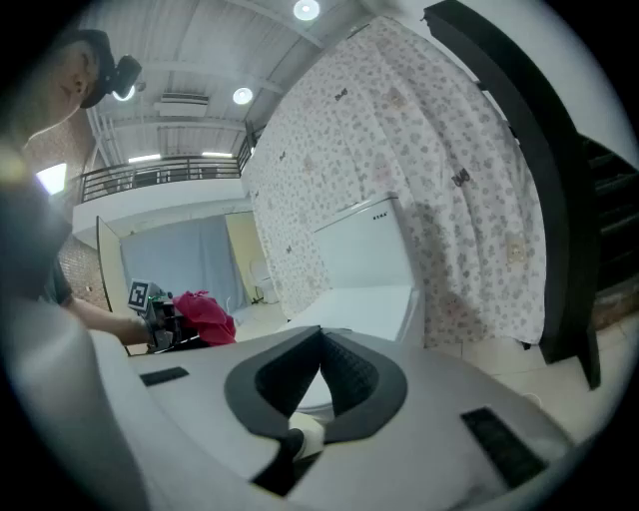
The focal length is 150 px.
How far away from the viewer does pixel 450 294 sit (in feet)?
1.642

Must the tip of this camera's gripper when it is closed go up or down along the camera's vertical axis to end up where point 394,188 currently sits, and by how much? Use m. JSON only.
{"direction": "up", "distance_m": 0.331}

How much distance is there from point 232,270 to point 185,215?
73.64 inches

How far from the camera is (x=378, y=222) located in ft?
1.475

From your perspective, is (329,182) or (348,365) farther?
(329,182)

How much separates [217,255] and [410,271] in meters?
2.790

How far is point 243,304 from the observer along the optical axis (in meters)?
2.419

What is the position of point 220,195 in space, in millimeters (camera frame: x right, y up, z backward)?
(-2432, 1381, -3117)

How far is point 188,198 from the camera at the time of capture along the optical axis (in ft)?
8.628

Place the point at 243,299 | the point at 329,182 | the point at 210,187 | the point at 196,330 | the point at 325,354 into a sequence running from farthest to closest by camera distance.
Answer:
1. the point at 210,187
2. the point at 243,299
3. the point at 329,182
4. the point at 196,330
5. the point at 325,354

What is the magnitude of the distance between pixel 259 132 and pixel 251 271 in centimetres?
319.4

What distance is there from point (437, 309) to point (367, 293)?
394 mm

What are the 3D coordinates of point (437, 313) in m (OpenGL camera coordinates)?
(0.518, -0.274, -0.543)

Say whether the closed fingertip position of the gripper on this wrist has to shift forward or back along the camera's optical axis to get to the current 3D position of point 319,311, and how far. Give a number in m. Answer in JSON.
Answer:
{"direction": "forward", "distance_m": 0.384}

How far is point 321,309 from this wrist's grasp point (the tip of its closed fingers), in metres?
0.416

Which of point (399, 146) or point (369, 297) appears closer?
point (369, 297)

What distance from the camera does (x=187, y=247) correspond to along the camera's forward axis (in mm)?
2040

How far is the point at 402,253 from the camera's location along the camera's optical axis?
428 mm

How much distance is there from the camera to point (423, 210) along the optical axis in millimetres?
525

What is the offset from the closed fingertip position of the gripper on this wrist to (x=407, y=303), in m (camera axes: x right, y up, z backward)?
(0.220, -0.074, -0.224)

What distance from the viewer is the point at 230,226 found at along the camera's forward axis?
8.223 ft

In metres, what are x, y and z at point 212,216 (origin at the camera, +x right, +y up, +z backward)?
(-1.979, 0.659, -2.359)

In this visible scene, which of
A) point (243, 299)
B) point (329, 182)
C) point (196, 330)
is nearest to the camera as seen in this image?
point (196, 330)

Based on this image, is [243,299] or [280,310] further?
[243,299]

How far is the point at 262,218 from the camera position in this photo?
4.753 ft

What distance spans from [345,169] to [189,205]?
3.709m

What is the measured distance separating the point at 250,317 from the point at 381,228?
2193 mm
